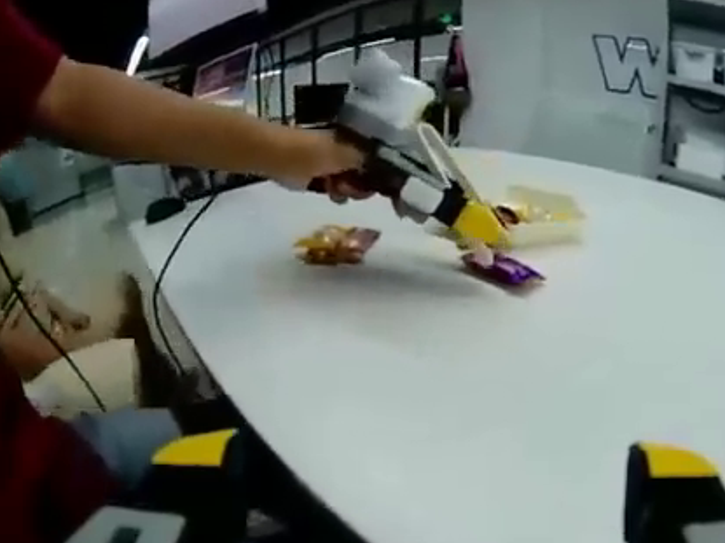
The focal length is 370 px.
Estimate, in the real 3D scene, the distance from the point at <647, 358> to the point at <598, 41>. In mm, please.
2678mm.
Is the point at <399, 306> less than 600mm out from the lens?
Yes.
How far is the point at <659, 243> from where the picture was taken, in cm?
38.9cm.
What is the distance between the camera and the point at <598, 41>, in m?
1.769m.
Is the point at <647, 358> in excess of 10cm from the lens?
Yes.
